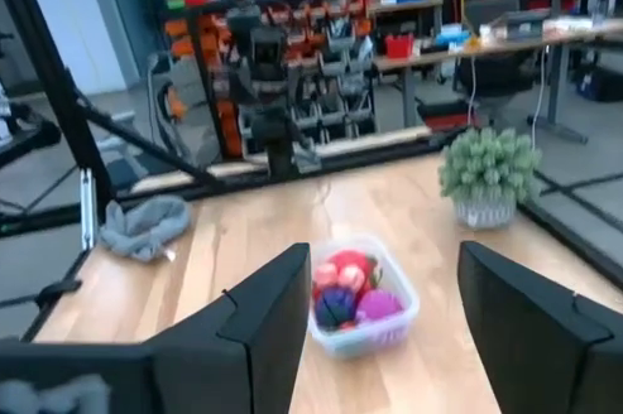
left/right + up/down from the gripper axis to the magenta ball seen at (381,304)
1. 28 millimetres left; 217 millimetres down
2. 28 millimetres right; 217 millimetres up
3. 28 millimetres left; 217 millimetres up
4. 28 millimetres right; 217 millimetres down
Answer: 4
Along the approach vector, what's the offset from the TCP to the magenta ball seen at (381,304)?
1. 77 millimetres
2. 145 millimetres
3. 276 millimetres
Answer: 3
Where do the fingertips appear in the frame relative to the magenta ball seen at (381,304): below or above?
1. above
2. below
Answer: 1
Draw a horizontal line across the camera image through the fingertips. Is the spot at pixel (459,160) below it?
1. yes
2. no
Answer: 2
